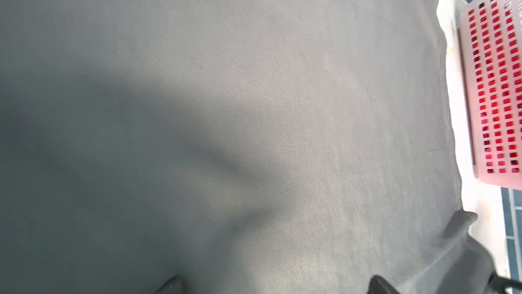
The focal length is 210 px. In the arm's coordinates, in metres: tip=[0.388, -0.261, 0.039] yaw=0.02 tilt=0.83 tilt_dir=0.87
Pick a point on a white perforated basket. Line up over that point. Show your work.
White perforated basket: pixel (520, 182)
Where the gripper would land: (241, 268)
Gap right in the image ≈ 0.417 m
Gap up in the image ≈ 0.047 m
Image right, in the arm's axes = (cos(yaw), sin(yaw)) = (cos(0.02), sin(0.02)) = (1.000, 0.020)
Image up, in the arm's axes = (-sin(yaw), cos(yaw)) = (-0.020, 1.000)
Move = gap right × image right + gap up × image up = 0.417 × (1.000, 0.020) + 0.047 × (-0.020, 1.000) = (0.416, 0.055) m
New position = tip + move = (0.388, -0.261) + (0.416, 0.055) = (0.804, -0.206) m
Distance to move = √(0.416² + 0.055²) = 0.420 m
Lined up before moving (within 0.02 m)? 0.420 ≥ 0.02, so no
